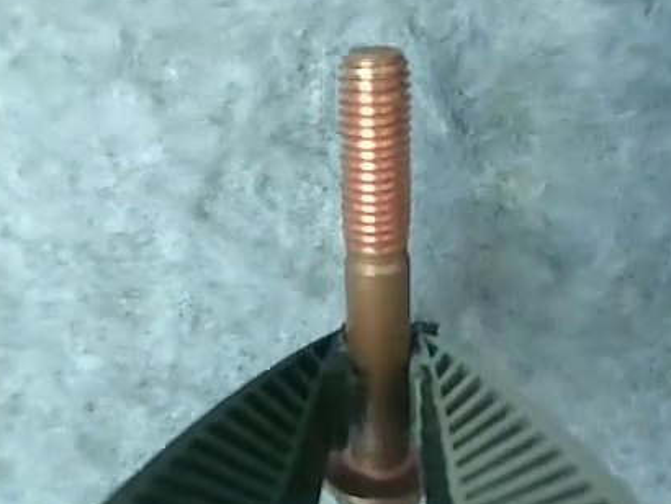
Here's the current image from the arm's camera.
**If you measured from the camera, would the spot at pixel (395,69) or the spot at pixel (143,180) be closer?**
Going with the spot at pixel (395,69).

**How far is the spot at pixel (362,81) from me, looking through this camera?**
9.4 centimetres, roughly.

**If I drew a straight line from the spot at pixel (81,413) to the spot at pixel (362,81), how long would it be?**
Roughly 10.8 centimetres.

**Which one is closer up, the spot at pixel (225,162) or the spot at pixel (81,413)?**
The spot at pixel (225,162) is the nearer one.

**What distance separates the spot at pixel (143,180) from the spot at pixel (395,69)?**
approx 6.4 centimetres

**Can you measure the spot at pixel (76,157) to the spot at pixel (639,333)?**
Close to 12.0 centimetres.

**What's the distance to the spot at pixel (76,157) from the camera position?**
I'd say 13.8 centimetres.

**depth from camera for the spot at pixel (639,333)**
15.8 centimetres, roughly.

